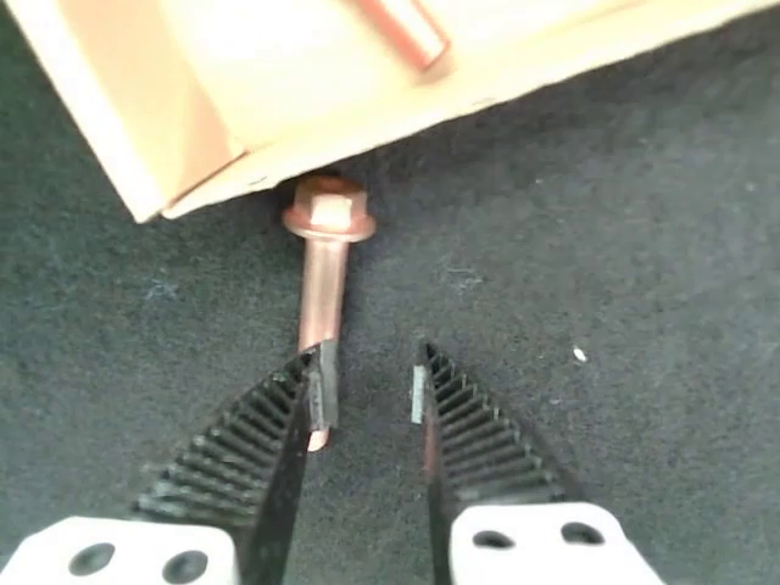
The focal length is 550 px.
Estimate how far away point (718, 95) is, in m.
0.12
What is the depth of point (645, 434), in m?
0.15
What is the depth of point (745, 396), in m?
0.14
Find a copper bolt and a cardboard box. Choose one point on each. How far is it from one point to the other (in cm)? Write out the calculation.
Copper bolt: pixel (329, 216), depth: about 12.4 cm
Cardboard box: pixel (288, 94), depth: about 12.3 cm
Gap across the image: about 2.8 cm
Depth gap = 12.4 - 12.3 = 0.1 cm
Distance = sqrt(gap across the image^2 + depth gap^2) = sqrt(2.8^2 + 0.1^2) = 2.8 cm
